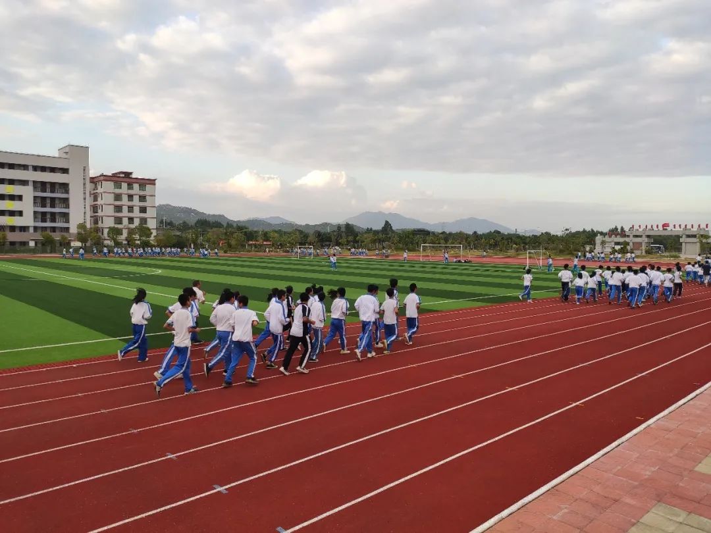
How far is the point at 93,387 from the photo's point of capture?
9680 mm

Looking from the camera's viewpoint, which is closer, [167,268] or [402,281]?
[402,281]

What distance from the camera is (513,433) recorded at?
7512mm

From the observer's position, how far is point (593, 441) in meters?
7.23

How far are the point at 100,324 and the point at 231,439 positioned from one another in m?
11.2

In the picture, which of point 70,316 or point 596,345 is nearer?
point 596,345

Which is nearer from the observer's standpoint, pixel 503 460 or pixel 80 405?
pixel 503 460

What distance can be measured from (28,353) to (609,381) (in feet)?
43.3

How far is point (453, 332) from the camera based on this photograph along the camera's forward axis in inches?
616

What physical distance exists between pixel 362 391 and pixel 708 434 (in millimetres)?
5395

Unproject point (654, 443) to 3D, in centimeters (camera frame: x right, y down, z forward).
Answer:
(411, 244, 705)

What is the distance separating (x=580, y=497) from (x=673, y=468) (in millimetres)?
1594

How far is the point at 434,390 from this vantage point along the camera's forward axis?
377 inches

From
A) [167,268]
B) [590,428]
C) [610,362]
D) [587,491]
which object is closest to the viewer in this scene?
[587,491]

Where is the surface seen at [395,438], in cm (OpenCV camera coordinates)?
(57, 245, 729)

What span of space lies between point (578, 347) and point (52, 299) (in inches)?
824

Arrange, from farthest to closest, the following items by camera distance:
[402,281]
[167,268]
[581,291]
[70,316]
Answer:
1. [167,268]
2. [402,281]
3. [581,291]
4. [70,316]

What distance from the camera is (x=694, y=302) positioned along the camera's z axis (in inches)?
905

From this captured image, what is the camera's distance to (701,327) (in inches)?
647

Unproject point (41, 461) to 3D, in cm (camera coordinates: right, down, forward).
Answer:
(-399, 248, 651)

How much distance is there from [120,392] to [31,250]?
2915 inches

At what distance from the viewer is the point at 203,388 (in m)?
9.66

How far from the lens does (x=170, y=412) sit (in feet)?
27.1
